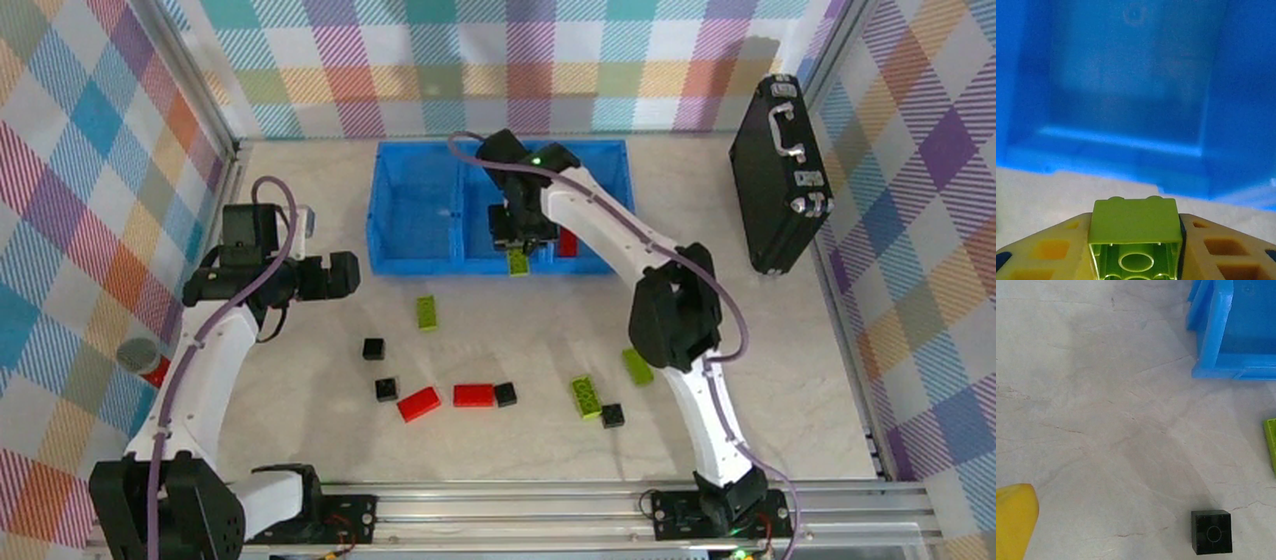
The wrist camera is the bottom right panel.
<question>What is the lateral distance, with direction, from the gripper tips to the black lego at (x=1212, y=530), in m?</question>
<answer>Approximately 0.037 meters right.</answer>
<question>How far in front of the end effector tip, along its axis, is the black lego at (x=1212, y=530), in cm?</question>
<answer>It's 8.9 centimeters.</answer>
